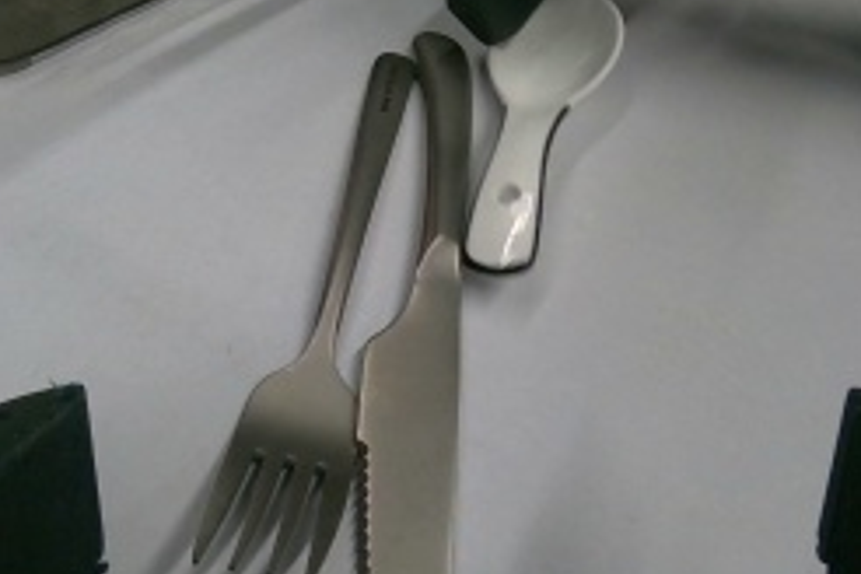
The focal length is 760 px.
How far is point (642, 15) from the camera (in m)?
0.303
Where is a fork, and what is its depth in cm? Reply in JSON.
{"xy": [285, 467], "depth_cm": 14.4}
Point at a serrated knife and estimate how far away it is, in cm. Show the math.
Location: (411, 365)
Edge pixels: (362, 405), (456, 409)
Size in the image = √((456 − 362)² + (409 − 405)²) = 94 px
Actual size ≈ 2.0 cm
Distance from the camera = focal length × actual size / size in the image = 760 × 2.0 / 94 = 16.2 cm
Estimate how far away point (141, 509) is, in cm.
13.6
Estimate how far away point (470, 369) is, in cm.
17.1
